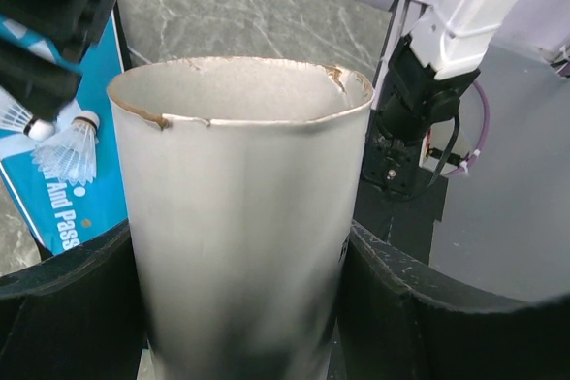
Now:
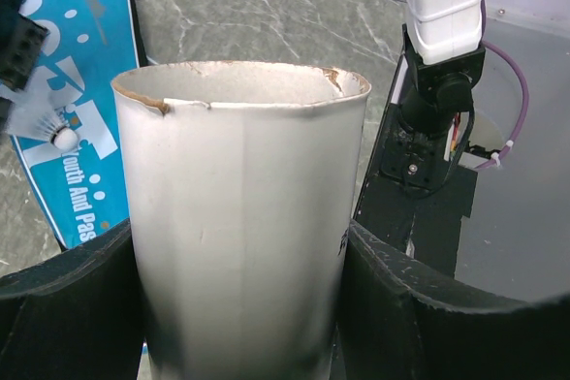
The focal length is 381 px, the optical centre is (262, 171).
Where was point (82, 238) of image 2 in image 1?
[63, 237]
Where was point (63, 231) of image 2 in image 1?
[41, 228]
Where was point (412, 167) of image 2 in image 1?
[391, 172]
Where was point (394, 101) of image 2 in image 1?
[373, 107]
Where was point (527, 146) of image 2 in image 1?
[491, 155]
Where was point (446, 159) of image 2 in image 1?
[420, 165]
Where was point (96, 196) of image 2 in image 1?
[76, 192]
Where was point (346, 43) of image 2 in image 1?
[328, 46]
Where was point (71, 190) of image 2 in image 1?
[48, 185]
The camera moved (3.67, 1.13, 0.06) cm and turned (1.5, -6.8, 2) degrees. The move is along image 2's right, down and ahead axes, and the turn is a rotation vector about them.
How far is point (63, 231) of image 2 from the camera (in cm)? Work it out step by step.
Match in image 1: (41, 228)
Lens distortion: small
Corrected for the turn = (41, 228) rotated by (-1.5, 6.8, -2) degrees = (99, 241)
Parallax in x = 99 - 63 = 36 px
Pixels from centre = 99 - 262 = -163 px
Depth = (focal length · move right - pixels from centre · move ahead) / parallax = (381 · 3.67 - (-163) · 0.06) / 36 = (1398.27 - (-9.78)) / 36 = 1408.05 / 36 = 39.1 cm
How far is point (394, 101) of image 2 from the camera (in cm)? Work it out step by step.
Match in image 1: (373, 107)
Lens distortion: small
Corrected for the turn = (373, 107) rotated by (-1.5, 6.8, -2) degrees = (421, 110)
Parallax in x = 421 - 394 = 27 px
Pixels from centre = 421 - 262 = 159 px
Depth = (focal length · move right - pixels from centre · move ahead) / parallax = (381 · 3.67 - 159 · 0.06) / 27 = (1398.27 - 9.54) / 27 = 1388.73 / 27 = 51.4 cm
